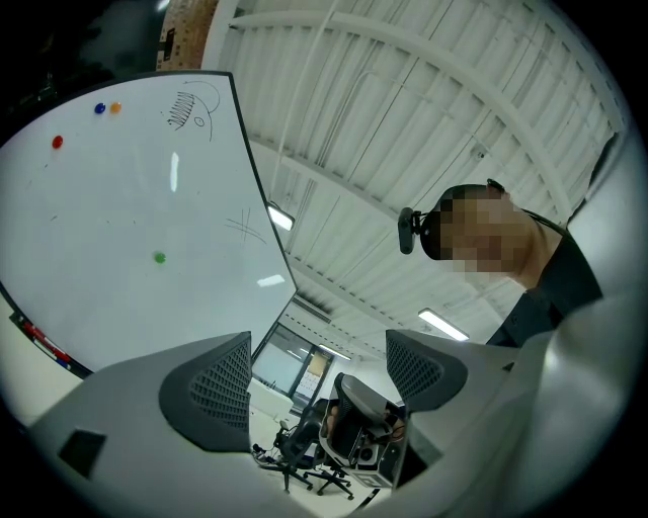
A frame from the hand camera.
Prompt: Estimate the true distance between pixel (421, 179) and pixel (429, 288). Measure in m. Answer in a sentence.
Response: Measured in 3D, the distance from pixel (421, 179) to pixel (429, 288) is 1.55 m.

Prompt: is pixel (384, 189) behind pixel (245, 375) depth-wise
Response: Yep.

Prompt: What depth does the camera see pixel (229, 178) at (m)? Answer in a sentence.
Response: The distance between the camera and pixel (229, 178) comes out to 0.46 m.

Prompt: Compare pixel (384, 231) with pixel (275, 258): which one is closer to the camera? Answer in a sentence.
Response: In the comparison between pixel (384, 231) and pixel (275, 258), the closer to the camera is pixel (275, 258).

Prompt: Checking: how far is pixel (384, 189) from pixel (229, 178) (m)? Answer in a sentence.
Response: The vector from pixel (384, 189) to pixel (229, 178) has a length of 1.45 m.

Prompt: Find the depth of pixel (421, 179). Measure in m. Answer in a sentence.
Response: The picture puts pixel (421, 179) at a depth of 1.23 m.

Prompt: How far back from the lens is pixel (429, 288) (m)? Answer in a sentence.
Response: As far as I can tell, pixel (429, 288) is 1.96 m from the camera.

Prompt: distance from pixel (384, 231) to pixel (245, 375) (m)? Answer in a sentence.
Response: The segment joining pixel (384, 231) and pixel (245, 375) has a length of 1.88 m.

